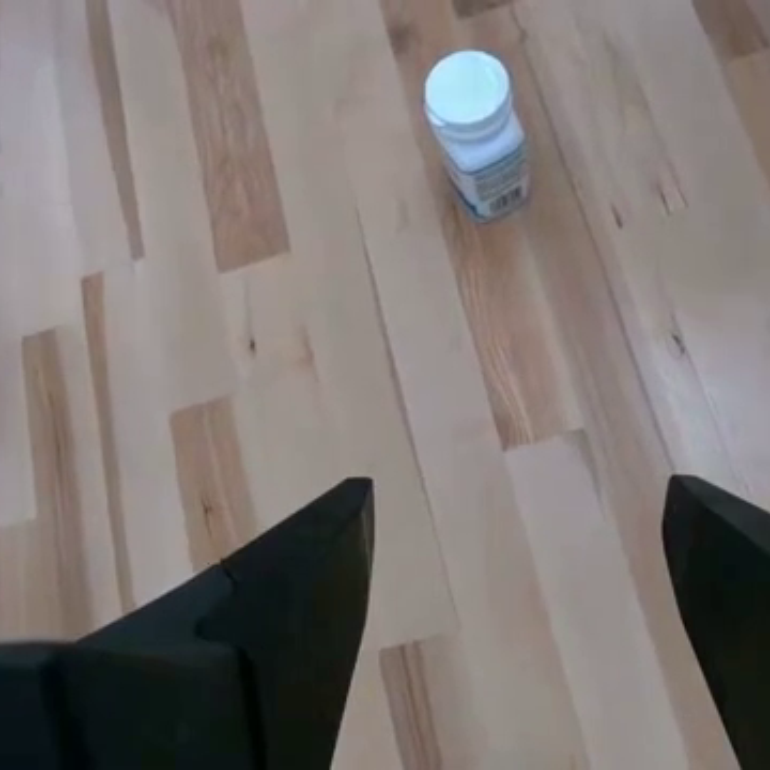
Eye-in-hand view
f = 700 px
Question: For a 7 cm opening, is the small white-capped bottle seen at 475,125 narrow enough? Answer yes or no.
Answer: yes

